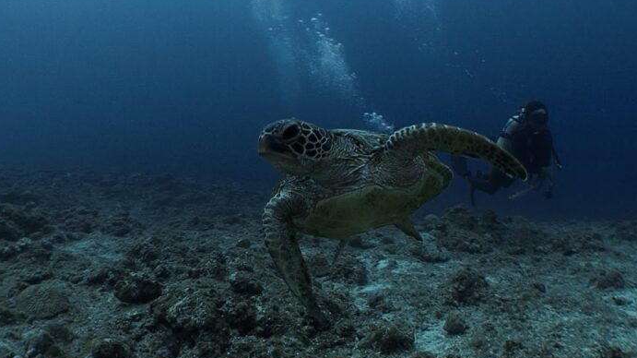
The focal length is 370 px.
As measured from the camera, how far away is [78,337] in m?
3.06

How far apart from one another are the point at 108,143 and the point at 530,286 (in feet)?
236

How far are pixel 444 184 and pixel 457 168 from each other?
8.48 meters

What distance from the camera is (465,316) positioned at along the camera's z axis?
3708mm

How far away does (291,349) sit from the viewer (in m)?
2.75

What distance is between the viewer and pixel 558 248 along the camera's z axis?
7.10 meters

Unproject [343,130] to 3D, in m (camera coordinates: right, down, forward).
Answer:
(0.26, -0.50, 3.89)

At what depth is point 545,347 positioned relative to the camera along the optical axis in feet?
9.94

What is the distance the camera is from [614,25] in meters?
79.1

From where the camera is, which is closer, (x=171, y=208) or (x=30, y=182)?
(x=171, y=208)

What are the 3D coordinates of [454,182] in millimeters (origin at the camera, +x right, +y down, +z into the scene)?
(15759, 367, 43610)

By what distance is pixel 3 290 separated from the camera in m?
3.94

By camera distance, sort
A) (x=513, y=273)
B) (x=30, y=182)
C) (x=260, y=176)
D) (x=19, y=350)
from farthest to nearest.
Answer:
(x=260, y=176)
(x=30, y=182)
(x=513, y=273)
(x=19, y=350)

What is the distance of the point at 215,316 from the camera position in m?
2.85

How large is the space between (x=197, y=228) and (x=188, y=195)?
5.64 m

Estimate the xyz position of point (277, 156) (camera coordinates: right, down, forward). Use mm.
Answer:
(-351, -195, 3224)

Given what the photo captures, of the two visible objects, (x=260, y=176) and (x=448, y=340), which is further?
(x=260, y=176)

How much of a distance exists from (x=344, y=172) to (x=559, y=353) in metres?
2.25

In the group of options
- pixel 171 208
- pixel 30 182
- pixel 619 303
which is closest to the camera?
pixel 619 303

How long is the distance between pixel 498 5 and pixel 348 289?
305 ft

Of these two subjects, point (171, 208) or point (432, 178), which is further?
point (171, 208)

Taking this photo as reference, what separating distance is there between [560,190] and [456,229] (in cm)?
5008

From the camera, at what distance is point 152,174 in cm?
2197
